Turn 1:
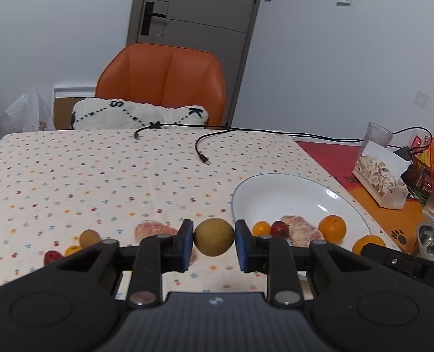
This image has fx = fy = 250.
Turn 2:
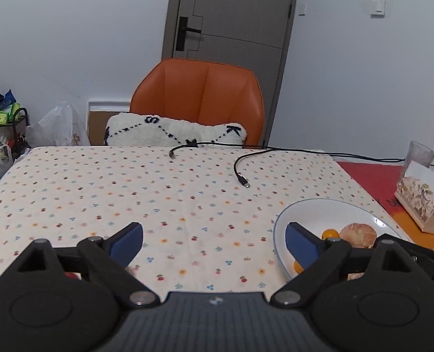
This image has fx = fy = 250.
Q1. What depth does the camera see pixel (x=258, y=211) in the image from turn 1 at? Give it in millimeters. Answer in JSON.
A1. {"result_mm": 338}

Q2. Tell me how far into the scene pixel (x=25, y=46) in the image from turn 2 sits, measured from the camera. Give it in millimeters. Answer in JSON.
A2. {"result_mm": 1133}

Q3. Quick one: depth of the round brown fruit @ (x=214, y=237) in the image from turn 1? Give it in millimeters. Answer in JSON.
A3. {"result_mm": 144}

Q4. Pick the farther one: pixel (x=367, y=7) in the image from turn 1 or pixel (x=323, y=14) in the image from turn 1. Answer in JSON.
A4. {"result": "pixel (x=323, y=14) in the image from turn 1"}

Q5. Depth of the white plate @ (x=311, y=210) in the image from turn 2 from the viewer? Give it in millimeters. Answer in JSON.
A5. {"result_mm": 326}

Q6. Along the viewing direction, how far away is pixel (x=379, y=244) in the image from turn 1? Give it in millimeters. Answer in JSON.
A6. {"result_mm": 174}

